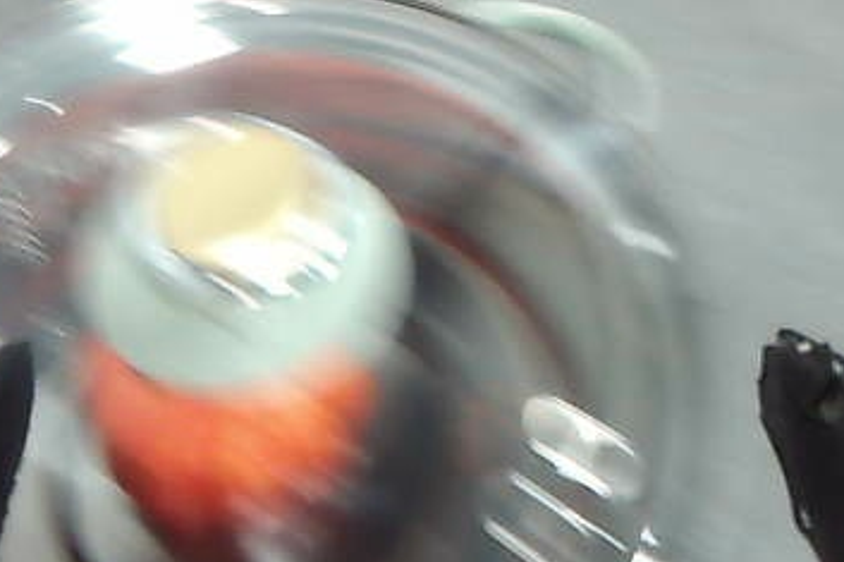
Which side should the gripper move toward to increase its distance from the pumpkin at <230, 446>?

right

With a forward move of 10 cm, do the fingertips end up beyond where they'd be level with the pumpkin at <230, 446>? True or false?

False.

